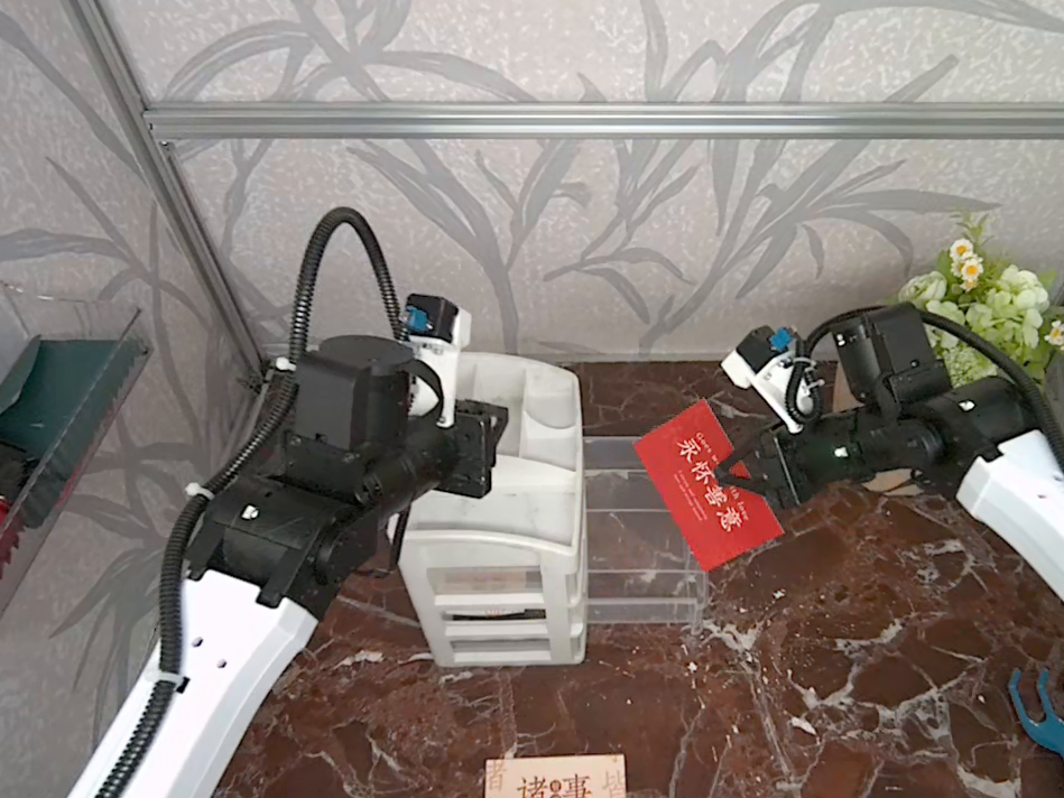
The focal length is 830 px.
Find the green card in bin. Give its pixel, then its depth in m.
(73, 399), 0.694 m
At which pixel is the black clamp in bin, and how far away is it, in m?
(5, 463), 0.672 m
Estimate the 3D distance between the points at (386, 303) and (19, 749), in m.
0.612
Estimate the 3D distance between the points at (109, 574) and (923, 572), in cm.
95.1
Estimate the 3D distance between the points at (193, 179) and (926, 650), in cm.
105.0
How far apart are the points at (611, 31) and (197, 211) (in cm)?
56.9
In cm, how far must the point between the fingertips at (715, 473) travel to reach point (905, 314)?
23.5
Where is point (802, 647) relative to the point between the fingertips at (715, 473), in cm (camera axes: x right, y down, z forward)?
12.0, 20.7, 17.1
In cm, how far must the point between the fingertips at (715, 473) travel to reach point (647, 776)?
33.3
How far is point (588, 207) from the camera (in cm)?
107.9
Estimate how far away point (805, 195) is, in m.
1.071
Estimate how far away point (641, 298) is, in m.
1.197
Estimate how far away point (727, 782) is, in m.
0.850
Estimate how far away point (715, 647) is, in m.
0.950
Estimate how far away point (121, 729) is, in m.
0.413
